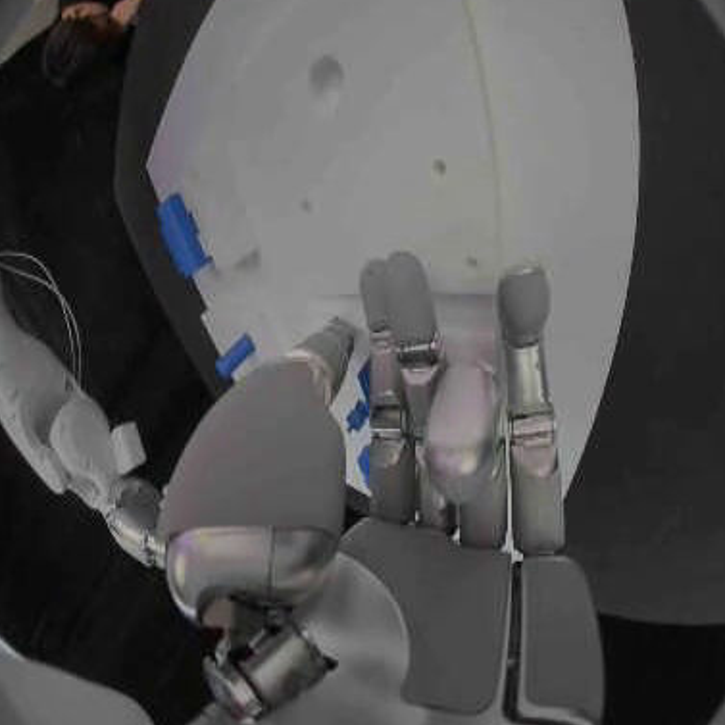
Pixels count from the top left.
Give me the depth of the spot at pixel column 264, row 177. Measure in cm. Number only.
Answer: 12.9
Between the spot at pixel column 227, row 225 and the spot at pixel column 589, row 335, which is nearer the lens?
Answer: spot at pixel column 589, row 335
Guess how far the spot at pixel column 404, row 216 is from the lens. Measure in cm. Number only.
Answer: 9.8
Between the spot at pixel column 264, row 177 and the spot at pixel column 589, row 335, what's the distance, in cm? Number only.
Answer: 17.2
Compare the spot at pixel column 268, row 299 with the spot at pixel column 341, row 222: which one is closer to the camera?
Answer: spot at pixel column 341, row 222
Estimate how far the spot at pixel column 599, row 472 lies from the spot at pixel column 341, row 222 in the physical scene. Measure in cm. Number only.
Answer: 18.9
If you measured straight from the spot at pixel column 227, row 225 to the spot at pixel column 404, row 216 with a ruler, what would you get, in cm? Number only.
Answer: 11.7
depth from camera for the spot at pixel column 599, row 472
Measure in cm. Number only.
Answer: 11.6
